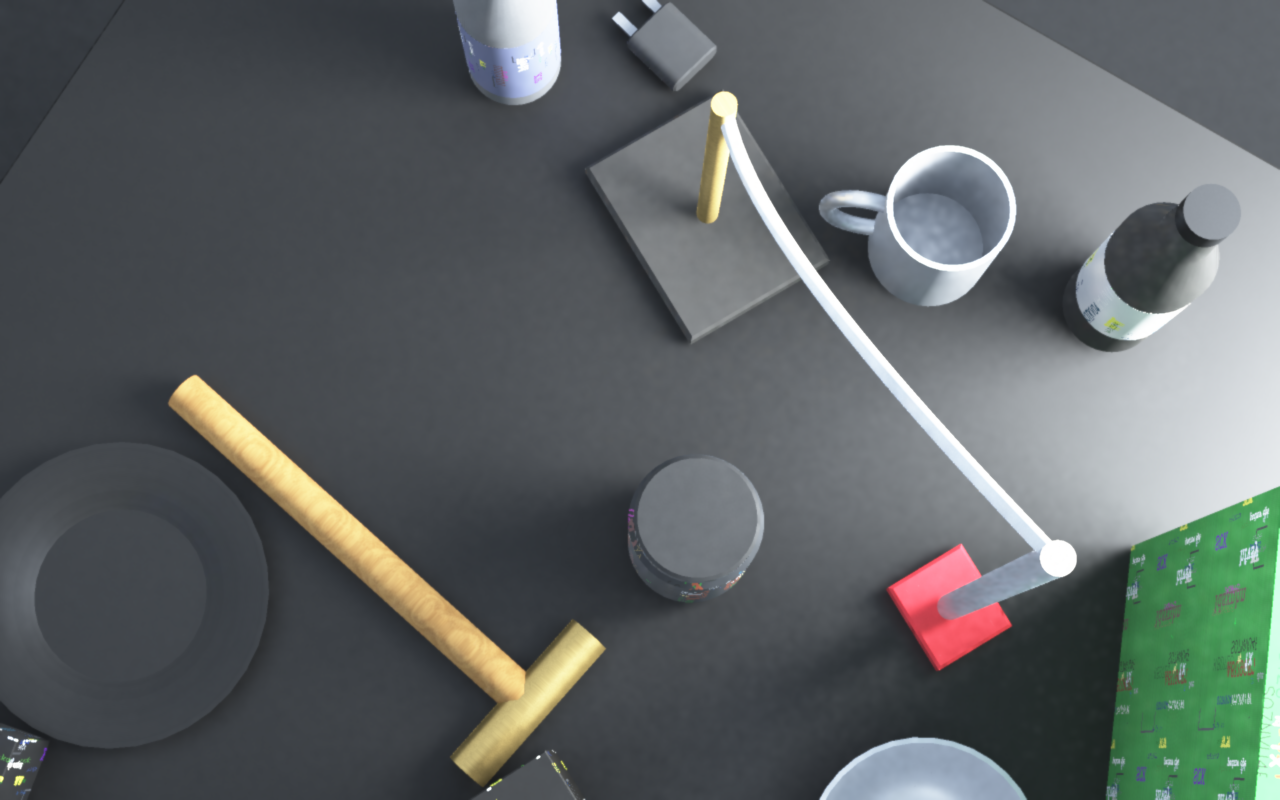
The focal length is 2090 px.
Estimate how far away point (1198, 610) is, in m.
1.113
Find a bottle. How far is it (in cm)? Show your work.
Location: (1149, 269)
Opposite edges: (1117, 228), (1191, 301)
Size in pixels = sqrt((1191 - 1117)**2 + (301 - 228)**2) = 104 px
Physical size ~ 5.8 cm
Depth = focal length * physical size / size in pixels = 2090 * 5.8 / 104 = 116.6 cm
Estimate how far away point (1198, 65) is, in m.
2.024
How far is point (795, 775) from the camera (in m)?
1.265
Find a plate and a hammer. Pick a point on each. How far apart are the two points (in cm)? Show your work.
Plate: pixel (125, 594), depth ~ 127.6 cm
Hammer: pixel (402, 589), depth ~ 125.6 cm
Offset in the image plane ~ 17.1 cm
Depth offset = 127.6 - 125.6 = 2.0 cm
Straight-line distance = sqrt(offset in the image plane**2 + depth offset**2) = sqrt(17.1**2 + 2.0**2) = 17.2 cm
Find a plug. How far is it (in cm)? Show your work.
Location: (668, 44)
Opposite edges: (640, 59), (684, 15)
Size in pixels = sqrt((684 - 640)**2 + (59 - 15)**2) = 62 px
Physical size ~ 4.0 cm
Depth = focal length * physical size / size in pixels = 2090 * 4.0 / 62 = 134.8 cm
